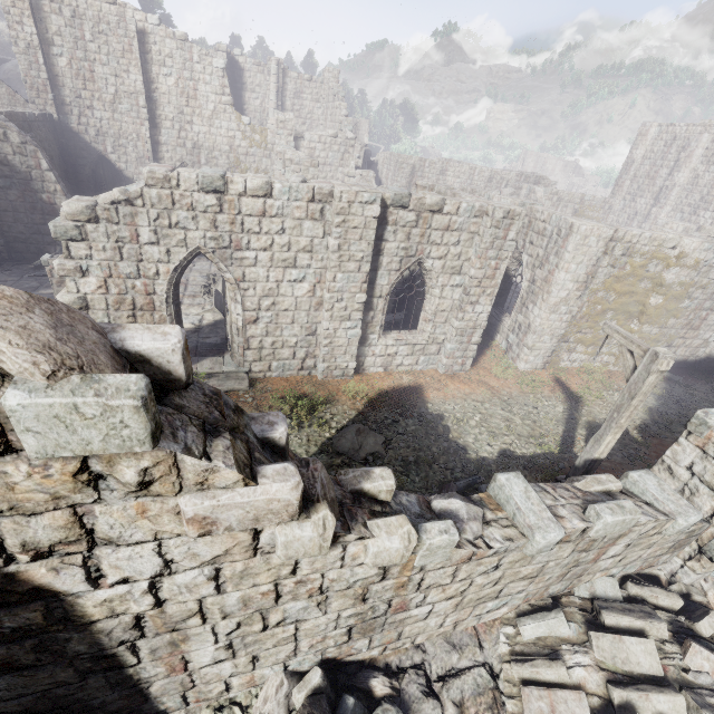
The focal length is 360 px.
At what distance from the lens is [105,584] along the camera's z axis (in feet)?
7.72

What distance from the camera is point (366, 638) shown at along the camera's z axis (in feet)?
13.6

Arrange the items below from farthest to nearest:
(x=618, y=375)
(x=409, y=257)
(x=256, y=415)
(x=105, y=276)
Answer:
(x=618, y=375), (x=409, y=257), (x=105, y=276), (x=256, y=415)

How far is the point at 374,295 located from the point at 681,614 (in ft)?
32.6

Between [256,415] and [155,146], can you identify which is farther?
[155,146]

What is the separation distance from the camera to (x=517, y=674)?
14.6 feet

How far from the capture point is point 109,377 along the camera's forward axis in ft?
5.65

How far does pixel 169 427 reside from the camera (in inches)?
80.0

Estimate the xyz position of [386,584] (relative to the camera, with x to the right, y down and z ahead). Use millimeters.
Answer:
(293, 2252, 3541)

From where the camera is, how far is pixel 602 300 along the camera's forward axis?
47.2 ft

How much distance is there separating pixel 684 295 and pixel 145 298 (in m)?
20.0

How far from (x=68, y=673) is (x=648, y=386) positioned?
8.82m

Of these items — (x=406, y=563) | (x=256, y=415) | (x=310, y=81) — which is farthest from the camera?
(x=310, y=81)

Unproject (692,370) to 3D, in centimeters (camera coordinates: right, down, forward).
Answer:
(1621, 67, 1727)

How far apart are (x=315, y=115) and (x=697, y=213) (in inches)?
1280

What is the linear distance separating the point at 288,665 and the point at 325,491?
2.63 metres

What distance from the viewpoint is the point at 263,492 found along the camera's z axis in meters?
2.26

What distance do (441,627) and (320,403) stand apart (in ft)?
24.2

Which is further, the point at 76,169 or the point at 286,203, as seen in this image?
the point at 76,169

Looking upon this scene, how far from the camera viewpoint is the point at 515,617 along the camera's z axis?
5.04 m

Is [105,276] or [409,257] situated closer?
[105,276]

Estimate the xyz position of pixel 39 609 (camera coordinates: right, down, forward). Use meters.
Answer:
(-2.05, 1.63, 2.30)

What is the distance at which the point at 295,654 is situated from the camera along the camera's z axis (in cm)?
380
